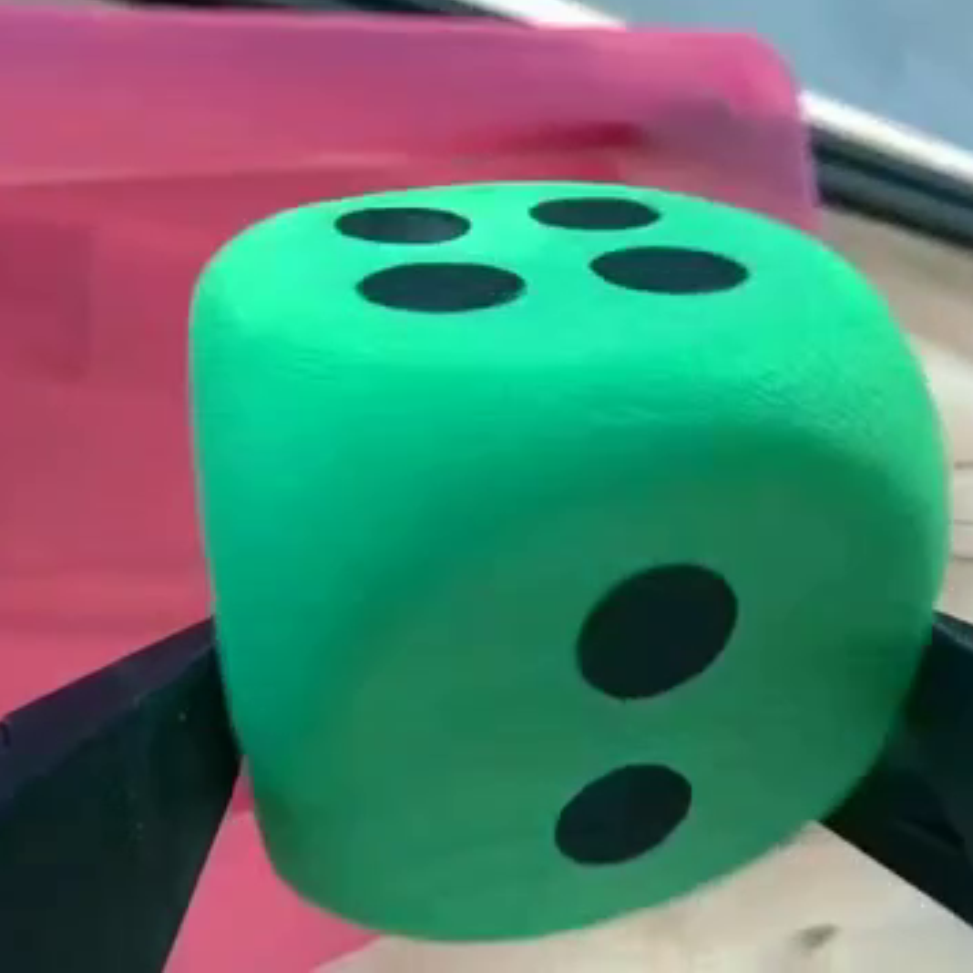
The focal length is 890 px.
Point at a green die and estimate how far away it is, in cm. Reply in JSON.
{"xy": [578, 523], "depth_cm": 7.2}
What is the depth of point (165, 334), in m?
0.226
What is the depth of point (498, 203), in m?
0.103
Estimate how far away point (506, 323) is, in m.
0.075
